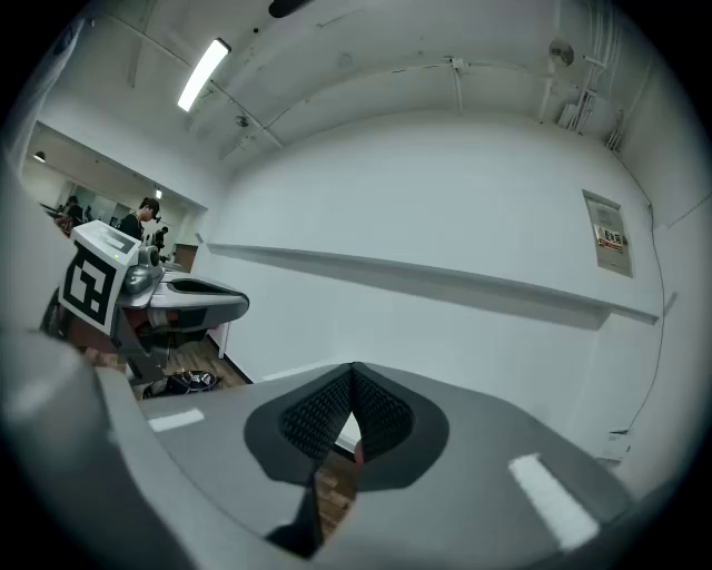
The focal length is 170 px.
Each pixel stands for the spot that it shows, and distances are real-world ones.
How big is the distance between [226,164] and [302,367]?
12.710ft

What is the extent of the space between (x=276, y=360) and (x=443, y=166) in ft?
6.53

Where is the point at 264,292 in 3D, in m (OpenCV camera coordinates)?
(-0.938, 0.097, 1.576)

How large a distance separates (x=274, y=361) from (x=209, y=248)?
9.460ft

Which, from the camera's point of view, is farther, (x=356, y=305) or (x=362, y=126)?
(x=362, y=126)

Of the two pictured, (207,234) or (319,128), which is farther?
(207,234)

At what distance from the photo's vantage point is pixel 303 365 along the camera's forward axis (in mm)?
1208

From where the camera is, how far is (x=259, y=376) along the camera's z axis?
4.569 feet

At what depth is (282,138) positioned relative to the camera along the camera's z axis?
1778mm

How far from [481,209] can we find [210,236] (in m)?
3.73

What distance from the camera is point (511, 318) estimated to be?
2.364 ft

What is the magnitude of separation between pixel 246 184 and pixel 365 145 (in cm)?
211.6

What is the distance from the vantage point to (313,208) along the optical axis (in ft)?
4.29

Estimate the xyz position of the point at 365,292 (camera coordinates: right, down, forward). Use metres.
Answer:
(0.057, 0.064, 1.121)

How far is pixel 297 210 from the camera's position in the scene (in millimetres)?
1391

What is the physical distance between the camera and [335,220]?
117.1cm

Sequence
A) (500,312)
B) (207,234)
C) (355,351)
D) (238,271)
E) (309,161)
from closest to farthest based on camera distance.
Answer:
1. (500,312)
2. (355,351)
3. (309,161)
4. (238,271)
5. (207,234)

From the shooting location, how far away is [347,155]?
1.31m

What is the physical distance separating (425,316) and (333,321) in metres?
0.63

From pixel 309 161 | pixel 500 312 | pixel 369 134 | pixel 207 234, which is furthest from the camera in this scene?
pixel 207 234

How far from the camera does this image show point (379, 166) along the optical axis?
3.686ft

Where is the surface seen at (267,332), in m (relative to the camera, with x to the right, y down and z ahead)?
(-0.844, 0.470, 1.447)

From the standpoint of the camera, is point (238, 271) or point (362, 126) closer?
point (362, 126)
